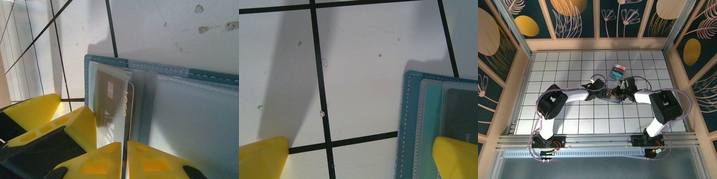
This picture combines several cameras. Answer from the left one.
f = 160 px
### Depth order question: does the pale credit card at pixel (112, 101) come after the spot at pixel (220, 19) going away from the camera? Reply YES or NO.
YES

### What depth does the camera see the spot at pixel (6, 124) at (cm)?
~18.6 cm

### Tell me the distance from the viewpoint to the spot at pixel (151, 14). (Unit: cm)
~9.4 cm

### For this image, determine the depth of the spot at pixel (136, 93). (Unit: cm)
~10.7 cm

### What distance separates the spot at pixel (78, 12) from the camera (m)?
~0.151 m

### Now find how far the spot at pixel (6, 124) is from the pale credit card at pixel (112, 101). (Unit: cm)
~14.7 cm

